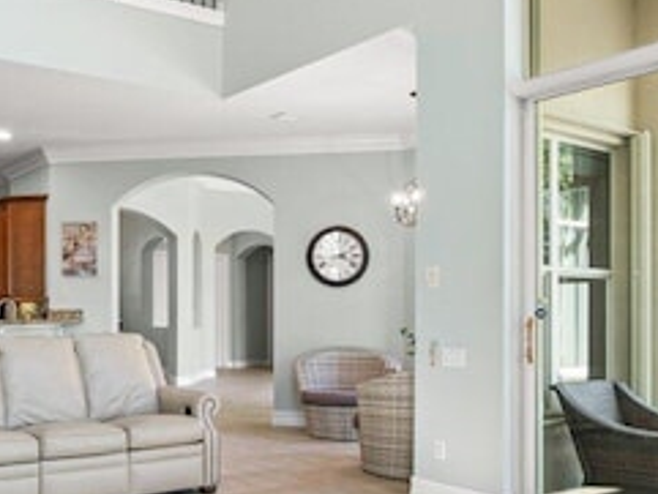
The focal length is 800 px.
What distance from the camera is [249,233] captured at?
48.3ft

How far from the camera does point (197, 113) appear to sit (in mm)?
6858

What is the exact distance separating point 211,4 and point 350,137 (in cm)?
213

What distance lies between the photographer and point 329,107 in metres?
6.95

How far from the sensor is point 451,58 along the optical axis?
482 centimetres

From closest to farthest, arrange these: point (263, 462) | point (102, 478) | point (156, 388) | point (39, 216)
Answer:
point (102, 478)
point (156, 388)
point (263, 462)
point (39, 216)

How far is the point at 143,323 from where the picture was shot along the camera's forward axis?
1362 cm

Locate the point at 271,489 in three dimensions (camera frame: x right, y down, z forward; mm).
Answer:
(-390, 1573, 5086)

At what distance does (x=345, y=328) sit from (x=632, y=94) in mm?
4352

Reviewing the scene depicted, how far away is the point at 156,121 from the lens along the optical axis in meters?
7.09

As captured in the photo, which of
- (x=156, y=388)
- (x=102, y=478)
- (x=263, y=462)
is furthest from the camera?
(x=263, y=462)

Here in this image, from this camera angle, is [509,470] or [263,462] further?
[263,462]

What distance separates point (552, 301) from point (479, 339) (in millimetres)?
437

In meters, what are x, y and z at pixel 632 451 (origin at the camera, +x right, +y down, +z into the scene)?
(1.44, 1.02, 4.25)

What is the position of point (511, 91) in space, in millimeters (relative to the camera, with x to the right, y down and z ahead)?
(910, -808, 4571)

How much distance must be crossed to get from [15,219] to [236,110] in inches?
119

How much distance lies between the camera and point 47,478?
410 centimetres

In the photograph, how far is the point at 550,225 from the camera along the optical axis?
468cm

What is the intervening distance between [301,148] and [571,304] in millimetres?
4169

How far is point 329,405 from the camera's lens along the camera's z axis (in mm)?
7234

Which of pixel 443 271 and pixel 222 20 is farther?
pixel 222 20

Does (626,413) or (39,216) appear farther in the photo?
(39,216)

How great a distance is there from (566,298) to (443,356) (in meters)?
0.71
